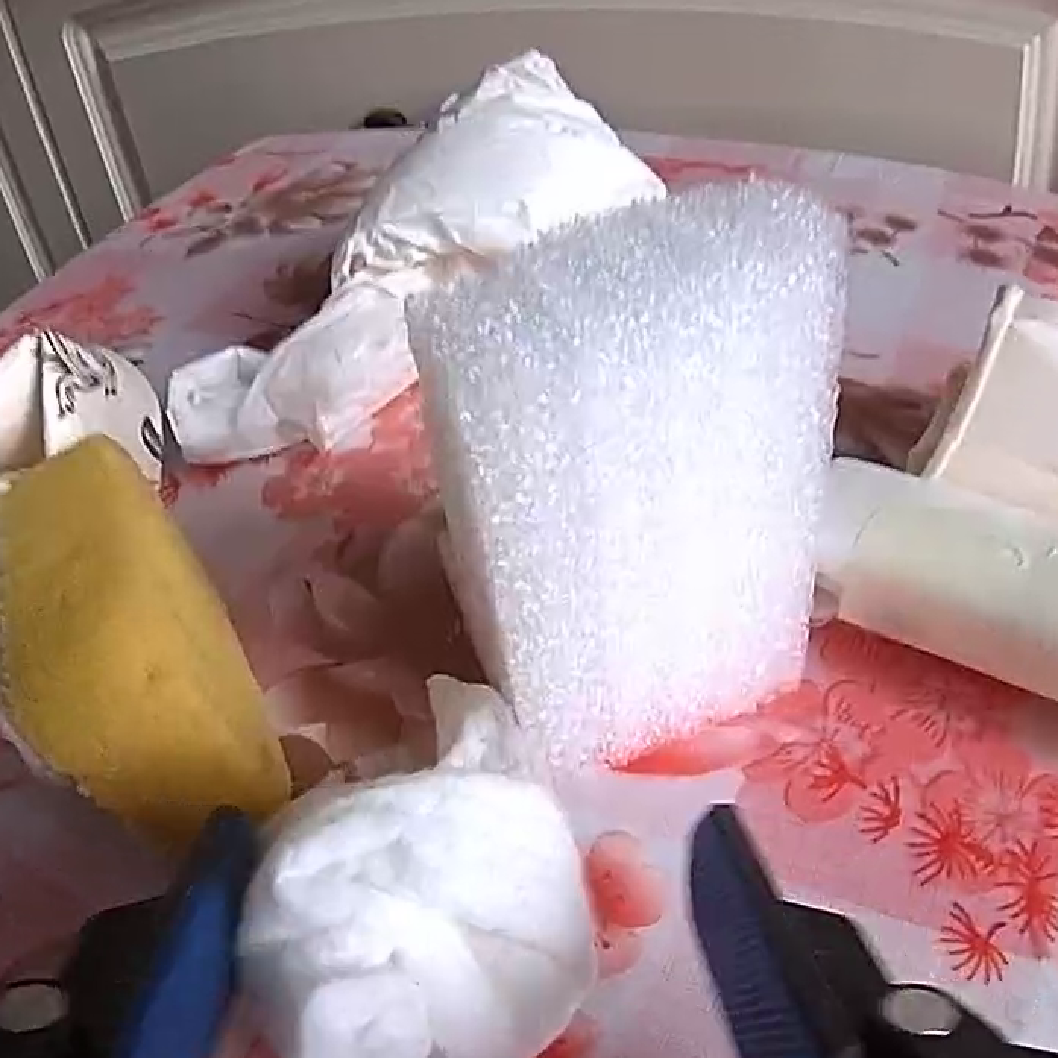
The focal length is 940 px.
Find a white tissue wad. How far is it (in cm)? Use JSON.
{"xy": [412, 928], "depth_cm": 10.1}
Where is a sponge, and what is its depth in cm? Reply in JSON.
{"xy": [632, 393], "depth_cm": 10.8}
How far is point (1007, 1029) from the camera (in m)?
0.112
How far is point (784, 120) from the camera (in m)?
0.361
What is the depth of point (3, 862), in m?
0.164
